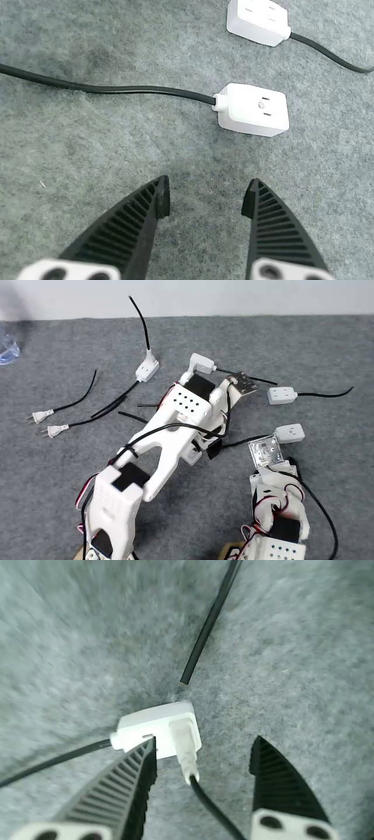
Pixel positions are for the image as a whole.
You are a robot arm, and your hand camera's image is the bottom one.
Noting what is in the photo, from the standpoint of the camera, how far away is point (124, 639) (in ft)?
0.551

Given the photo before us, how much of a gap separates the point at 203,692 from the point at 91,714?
8.0cm

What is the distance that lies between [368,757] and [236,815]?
11.2 centimetres

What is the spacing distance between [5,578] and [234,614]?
0.139 meters

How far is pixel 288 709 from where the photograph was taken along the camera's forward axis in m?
0.187

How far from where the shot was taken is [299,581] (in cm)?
15.6

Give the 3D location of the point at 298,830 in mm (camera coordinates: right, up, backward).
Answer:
(31, -35, -72)

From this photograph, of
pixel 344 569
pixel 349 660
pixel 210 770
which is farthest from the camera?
pixel 210 770

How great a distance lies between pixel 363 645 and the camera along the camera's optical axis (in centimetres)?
17.1

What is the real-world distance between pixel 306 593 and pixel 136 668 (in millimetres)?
115

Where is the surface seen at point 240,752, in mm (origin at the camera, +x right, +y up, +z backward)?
(41, -39, -199)

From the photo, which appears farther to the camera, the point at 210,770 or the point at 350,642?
the point at 210,770

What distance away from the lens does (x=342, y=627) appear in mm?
167

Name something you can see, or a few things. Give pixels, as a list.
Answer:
- filled socket [183, 735]

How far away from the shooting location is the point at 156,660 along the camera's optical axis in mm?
173

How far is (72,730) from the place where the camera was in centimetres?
19.1

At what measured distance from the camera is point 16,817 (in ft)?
0.723

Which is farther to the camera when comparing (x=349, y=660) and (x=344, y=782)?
(x=344, y=782)
